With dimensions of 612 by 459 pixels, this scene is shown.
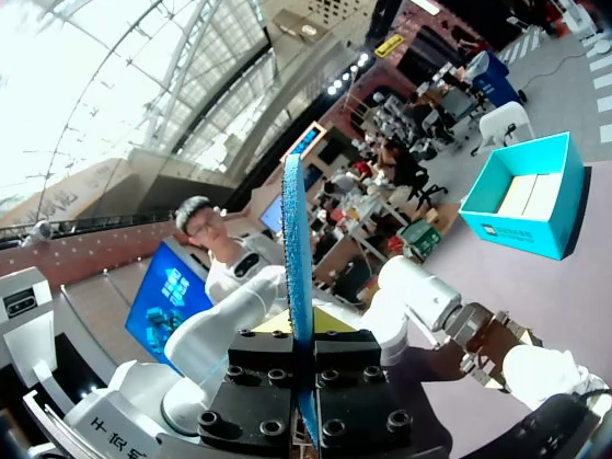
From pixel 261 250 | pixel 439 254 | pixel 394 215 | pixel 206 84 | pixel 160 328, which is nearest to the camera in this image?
pixel 439 254

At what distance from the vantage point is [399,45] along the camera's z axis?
13.447ft

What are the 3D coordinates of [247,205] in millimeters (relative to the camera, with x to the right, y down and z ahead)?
(-1892, -781, 7343)

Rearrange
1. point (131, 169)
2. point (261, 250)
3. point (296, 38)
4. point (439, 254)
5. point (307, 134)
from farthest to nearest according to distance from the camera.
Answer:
point (307, 134)
point (296, 38)
point (131, 169)
point (261, 250)
point (439, 254)

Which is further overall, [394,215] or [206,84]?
[206,84]

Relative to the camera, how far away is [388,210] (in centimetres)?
266.4

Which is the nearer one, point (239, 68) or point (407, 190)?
point (407, 190)

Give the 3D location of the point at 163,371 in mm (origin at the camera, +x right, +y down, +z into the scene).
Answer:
(-353, 358, 412)

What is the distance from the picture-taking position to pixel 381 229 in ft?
9.758

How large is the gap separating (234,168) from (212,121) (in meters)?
1.859

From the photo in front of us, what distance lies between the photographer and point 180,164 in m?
5.060

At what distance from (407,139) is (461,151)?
174.2 centimetres

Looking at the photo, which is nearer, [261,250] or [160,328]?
[261,250]

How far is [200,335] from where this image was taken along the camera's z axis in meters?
0.317

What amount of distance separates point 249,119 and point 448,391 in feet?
22.909

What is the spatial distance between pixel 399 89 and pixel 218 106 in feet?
15.594

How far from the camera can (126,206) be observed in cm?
388.9

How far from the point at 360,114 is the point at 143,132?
18.983 feet

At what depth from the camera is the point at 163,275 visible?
1226 mm

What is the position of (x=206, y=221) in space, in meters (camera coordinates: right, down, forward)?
(-0.428, -0.031, 0.927)

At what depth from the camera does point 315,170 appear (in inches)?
263.67

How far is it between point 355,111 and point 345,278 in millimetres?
5478

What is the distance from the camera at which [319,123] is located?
21.546ft
